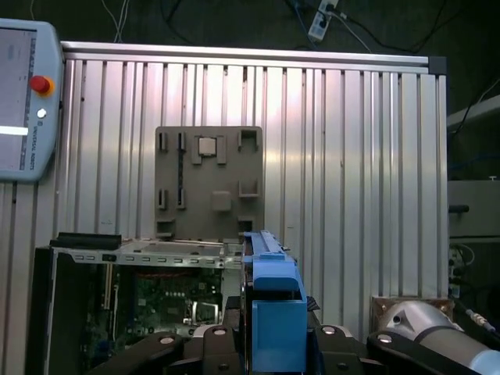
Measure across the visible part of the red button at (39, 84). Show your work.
Physical size ~ 3.1 cm
Endpoints: (30, 84), (49, 84)
Apparent size = 49 - 30 = 19 px
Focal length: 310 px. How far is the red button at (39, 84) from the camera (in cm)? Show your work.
Distance = focal length * physical size / apparent size = 310 * 3.1 / 19 = 50.6 cm
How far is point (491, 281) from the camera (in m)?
1.463
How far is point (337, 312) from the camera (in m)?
0.608
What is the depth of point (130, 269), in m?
0.550
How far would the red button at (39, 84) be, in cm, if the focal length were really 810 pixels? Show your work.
Distance = focal length * physical size / apparent size = 810 * 3.1 / 19 = 132.2 cm
